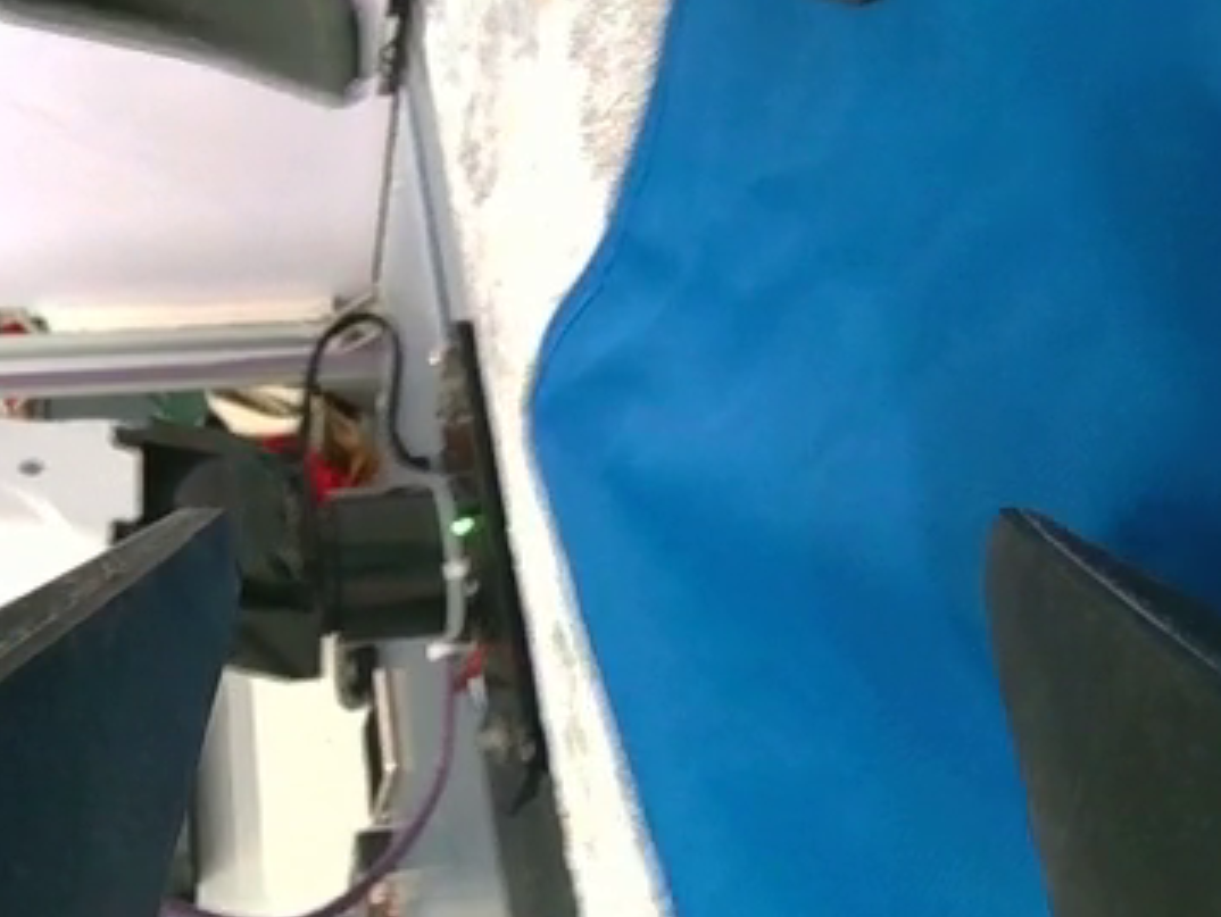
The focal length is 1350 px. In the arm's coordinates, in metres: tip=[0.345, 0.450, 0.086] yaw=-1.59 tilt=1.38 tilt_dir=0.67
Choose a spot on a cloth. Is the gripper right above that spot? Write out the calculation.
Cloth: at (1120, 233)
Spot straight below the gripper: (1089, 518)
Error right in the image ≈ 0.008 m
Error up in the image ≈ 0.035 m
Image right, in the arm's axes = (cos(yaw), sin(yaw)) = (cos(-1.59), sin(-1.59)) = (-0.019, -1.000)
Image up, in the arm's axes = (-sin(yaw), cos(yaw)) = (1.000, -0.019)
Move = error right × image right + error up × image up = 0.008 × (-0.019, -1.000) + 0.035 × (1.000, -0.019) = (0.035, -0.009) m
New position = tip + move = (0.345, 0.450) + (0.035, -0.009) = (0.380, 0.441) m
Distance to move = √(0.035² + (-0.009)²) = 0.036 m
Lined up (within 0.02 m)? 0.036 ≥ 0.02, so no
